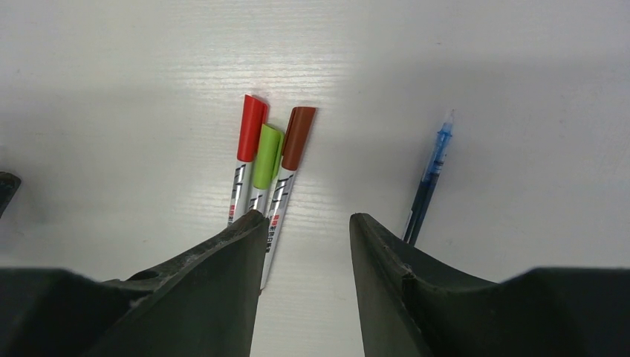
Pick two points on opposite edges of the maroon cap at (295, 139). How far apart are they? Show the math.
Actual size ≈ 4.1 cm
Opposite edges: (287, 168), (305, 106)
Size in pixels = √((305 − 287)² + (168 − 106)²) = 65 px
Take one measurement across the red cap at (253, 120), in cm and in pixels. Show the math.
Actual size ≈ 4.1 cm
Opposite edges: (247, 161), (257, 97)
Size in pixels = √((257 − 247)² + (161 − 97)²) = 65 px
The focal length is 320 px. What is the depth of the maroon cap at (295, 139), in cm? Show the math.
Depth = focal length × actual size ÷ size in pixels = 320 × 4.1 ÷ 65 = 20.2 cm
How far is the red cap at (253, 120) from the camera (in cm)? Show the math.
Depth = focal length × actual size ÷ size in pixels = 320 × 4.1 ÷ 65 = 20.2 cm
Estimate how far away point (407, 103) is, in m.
0.197
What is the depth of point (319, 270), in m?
0.233
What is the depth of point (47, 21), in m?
0.208
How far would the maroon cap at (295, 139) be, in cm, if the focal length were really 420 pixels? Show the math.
Depth = focal length × actual size ÷ size in pixels = 420 × 4.1 ÷ 65 = 26.5 cm
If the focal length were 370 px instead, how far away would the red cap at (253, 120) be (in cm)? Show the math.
Depth = focal length × actual size ÷ size in pixels = 370 × 4.1 ÷ 65 = 23.3 cm
